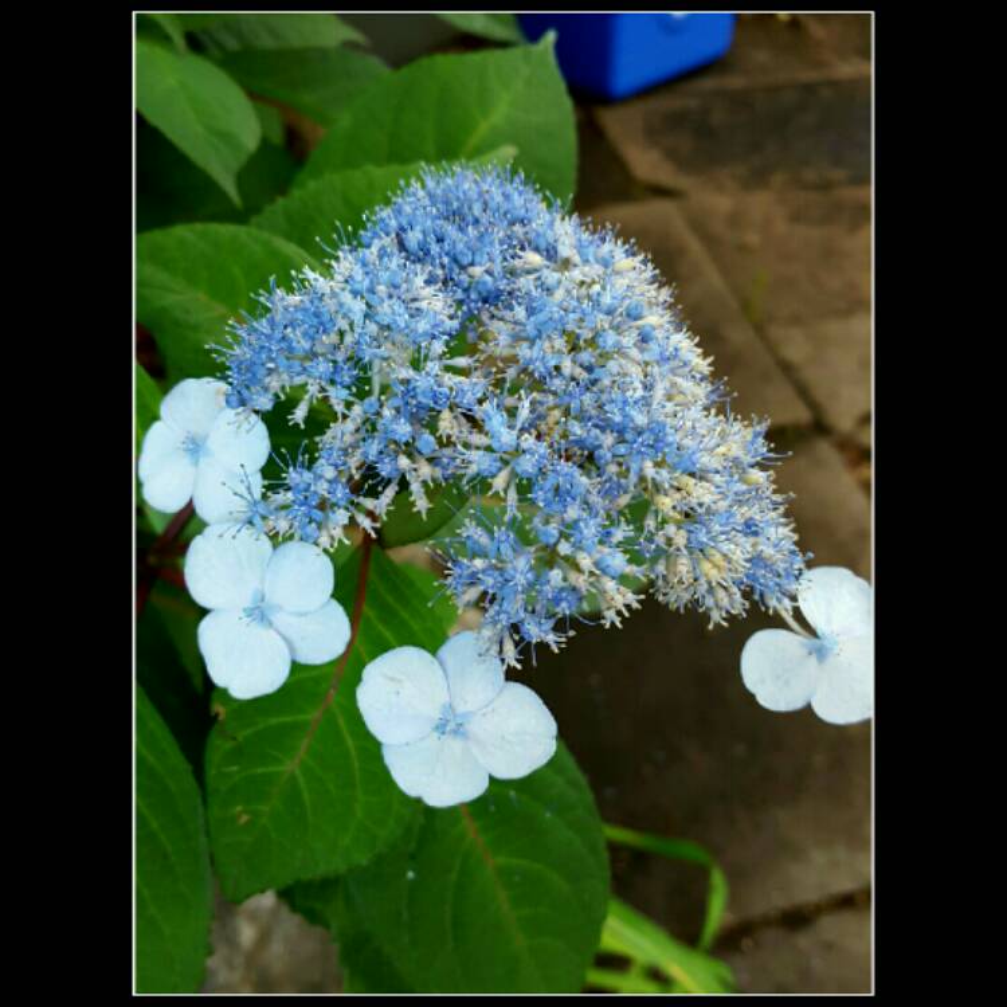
Quick one: depth of the lacecap hydrangea bloom near (516,414)?
A. 57.6 centimetres
B. 91.8 centimetres
C. 36.2 centimetres
C
